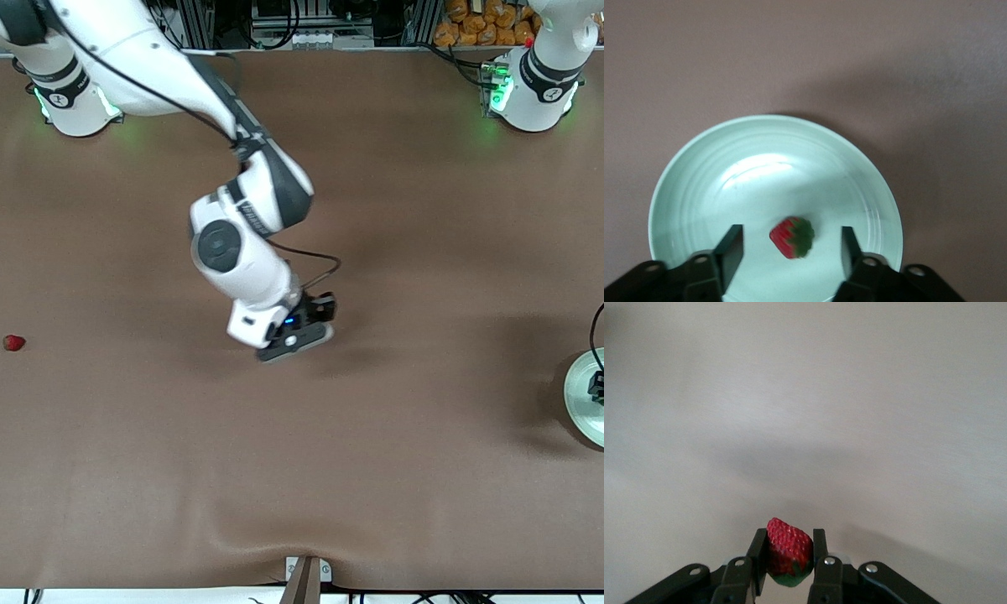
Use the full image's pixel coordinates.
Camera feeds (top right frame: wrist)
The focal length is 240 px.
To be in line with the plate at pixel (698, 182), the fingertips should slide 80 mm left.
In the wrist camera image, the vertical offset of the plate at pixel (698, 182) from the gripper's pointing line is 35 mm up.
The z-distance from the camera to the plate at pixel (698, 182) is 202 mm.
